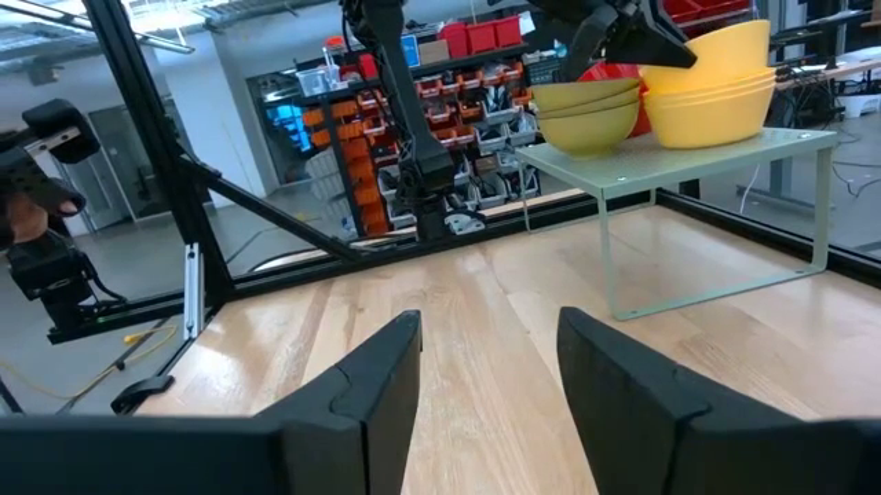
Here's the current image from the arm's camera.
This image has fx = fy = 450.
TCP vertical move in camera frame for the yellow mini bowl @ 628,96 ... up
gripper line to the plain yellow bowl @ 588,132, vertical (wrist cam) ... up: 6 mm
end effector lateral offset to the plain yellow bowl @ 588,132 ... right: 145 mm
